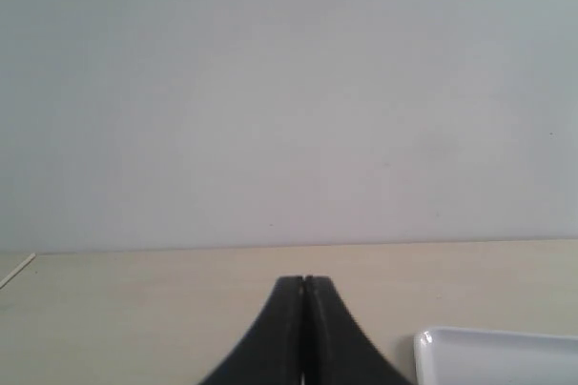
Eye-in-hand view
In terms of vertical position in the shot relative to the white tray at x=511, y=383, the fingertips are further up.
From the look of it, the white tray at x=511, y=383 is 16.9 inches from the camera.
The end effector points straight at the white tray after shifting 7.3 inches right and 9.7 inches down.
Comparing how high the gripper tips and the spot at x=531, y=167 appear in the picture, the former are lower.
